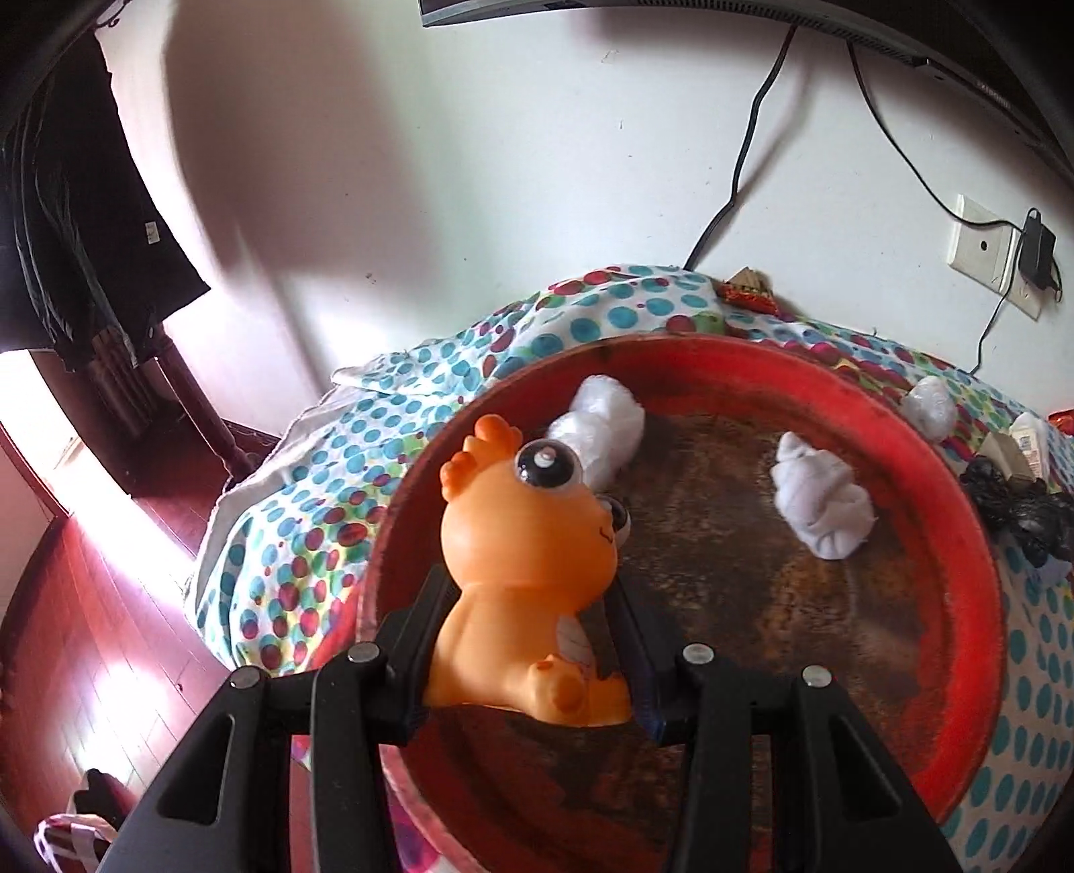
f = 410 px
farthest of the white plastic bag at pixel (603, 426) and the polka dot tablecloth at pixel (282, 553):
the polka dot tablecloth
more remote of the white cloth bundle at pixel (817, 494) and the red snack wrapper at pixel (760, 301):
the red snack wrapper
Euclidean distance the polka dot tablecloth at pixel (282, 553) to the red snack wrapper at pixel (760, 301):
522 mm
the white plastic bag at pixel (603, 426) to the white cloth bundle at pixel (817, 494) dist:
114 mm
